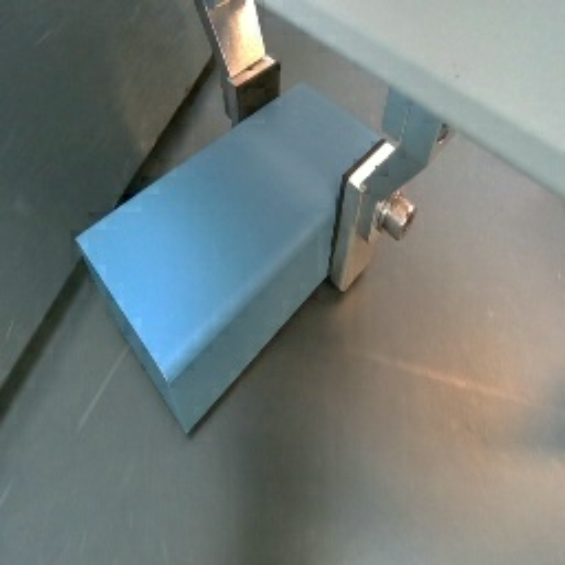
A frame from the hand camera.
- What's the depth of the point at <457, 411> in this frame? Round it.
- 0.12 meters
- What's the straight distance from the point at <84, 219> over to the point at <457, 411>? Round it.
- 0.15 meters
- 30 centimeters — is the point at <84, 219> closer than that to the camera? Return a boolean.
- true
